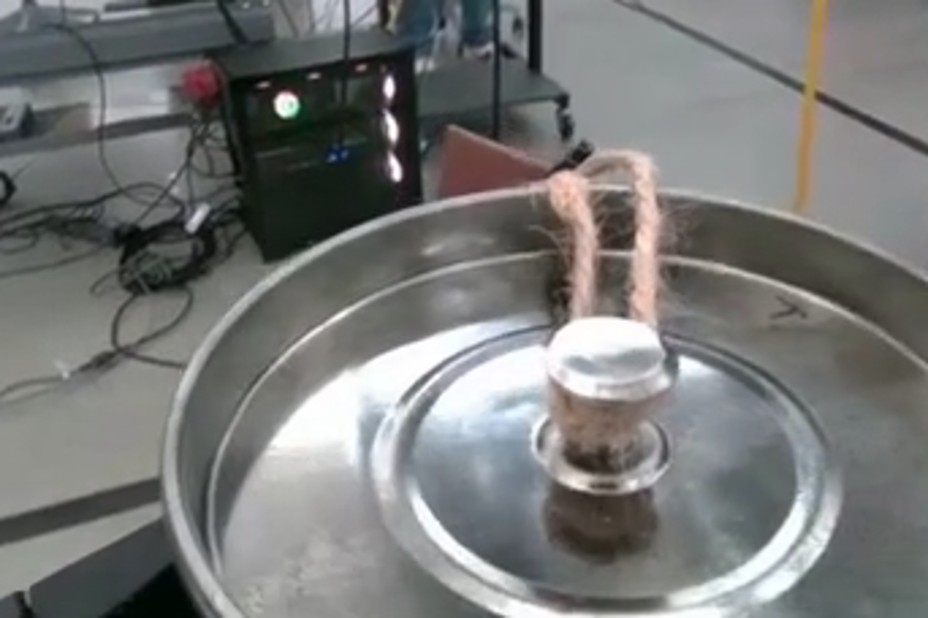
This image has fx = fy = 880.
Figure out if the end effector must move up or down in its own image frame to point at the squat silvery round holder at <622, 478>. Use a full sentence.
In the wrist camera image, pointing straight at the squat silvery round holder at <622, 478> requires the gripper to move up.
